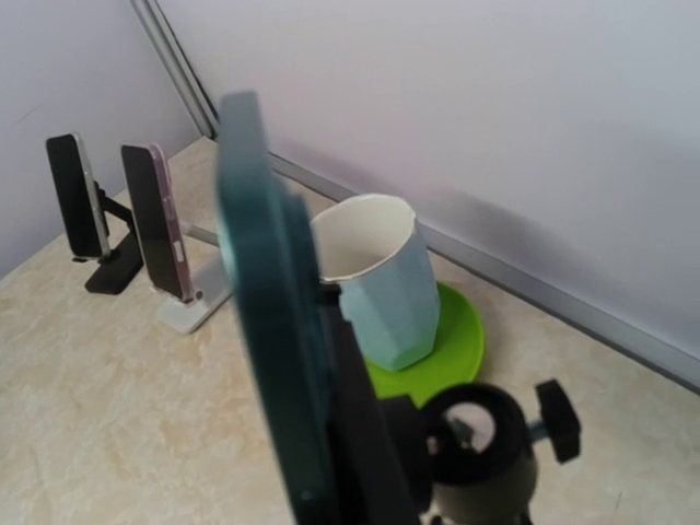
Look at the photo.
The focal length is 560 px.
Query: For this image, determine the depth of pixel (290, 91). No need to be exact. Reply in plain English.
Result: In this image, the depth of pixel (290, 91) is roughly 0.60m.
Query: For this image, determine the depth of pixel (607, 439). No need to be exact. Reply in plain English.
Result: In this image, the depth of pixel (607, 439) is roughly 0.32m.
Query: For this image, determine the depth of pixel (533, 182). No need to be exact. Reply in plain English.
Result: In this image, the depth of pixel (533, 182) is roughly 0.37m.
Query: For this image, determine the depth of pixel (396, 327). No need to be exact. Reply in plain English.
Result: In this image, the depth of pixel (396, 327) is roughly 0.36m.
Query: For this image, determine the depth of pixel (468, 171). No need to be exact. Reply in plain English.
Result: In this image, the depth of pixel (468, 171) is roughly 0.43m.
